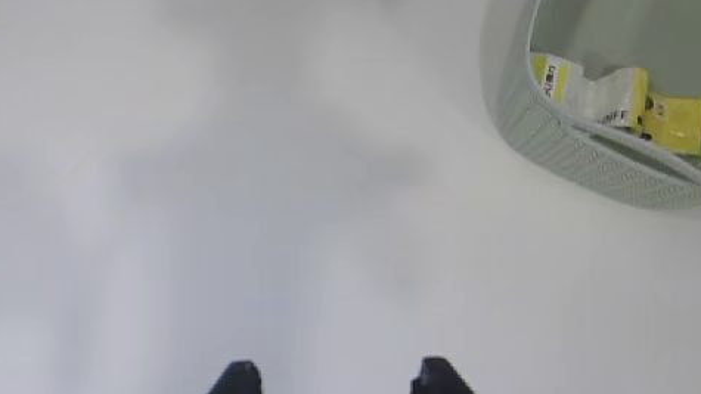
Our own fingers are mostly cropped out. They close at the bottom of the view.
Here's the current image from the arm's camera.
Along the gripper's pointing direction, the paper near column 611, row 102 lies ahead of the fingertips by 13 inches.
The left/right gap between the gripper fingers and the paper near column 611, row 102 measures 7 inches to the right.
